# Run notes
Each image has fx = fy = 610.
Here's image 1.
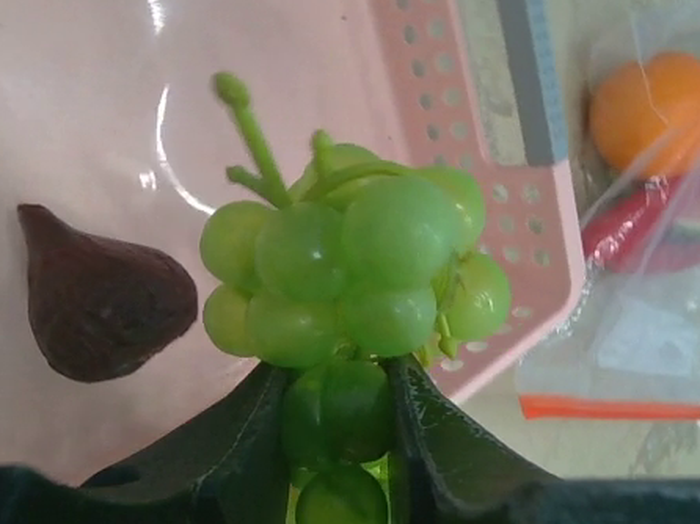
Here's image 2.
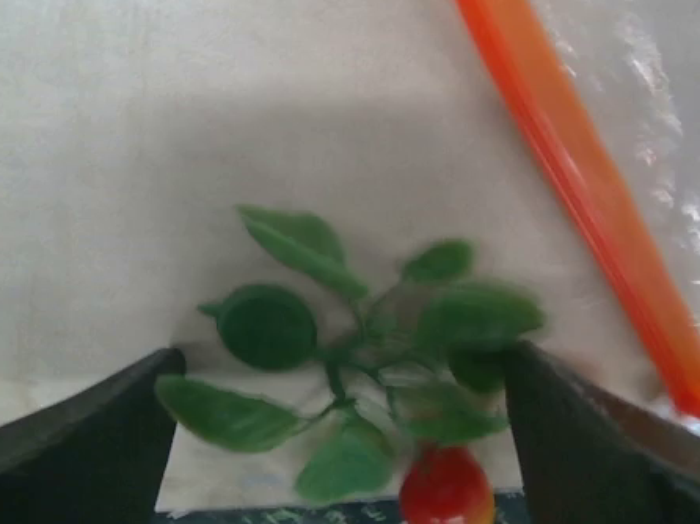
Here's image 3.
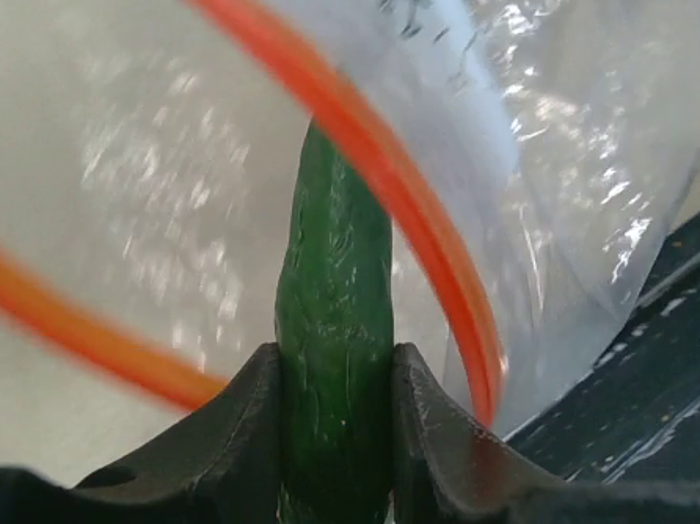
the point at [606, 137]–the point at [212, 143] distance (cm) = 19.9
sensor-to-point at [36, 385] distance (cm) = 21.5
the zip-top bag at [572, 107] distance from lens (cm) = 29.3
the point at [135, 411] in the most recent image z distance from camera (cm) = 22.9
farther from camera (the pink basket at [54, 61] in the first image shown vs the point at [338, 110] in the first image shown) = point at [338, 110] in the first image shown
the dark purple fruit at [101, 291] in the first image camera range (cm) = 18.4
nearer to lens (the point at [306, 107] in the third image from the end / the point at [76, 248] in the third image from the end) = point at [76, 248] in the third image from the end
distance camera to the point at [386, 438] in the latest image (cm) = 12.7
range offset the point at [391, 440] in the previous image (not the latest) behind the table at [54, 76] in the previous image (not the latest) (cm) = 4.0
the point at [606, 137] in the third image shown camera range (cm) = 30.5
